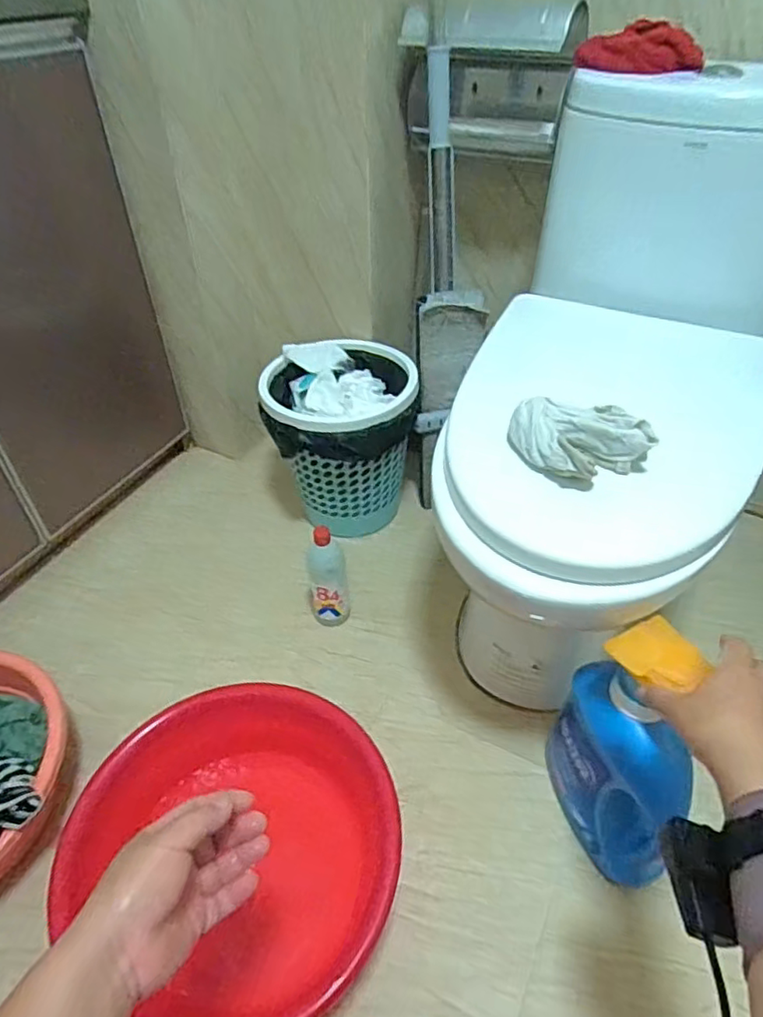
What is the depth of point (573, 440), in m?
0.60
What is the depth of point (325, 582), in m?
0.93
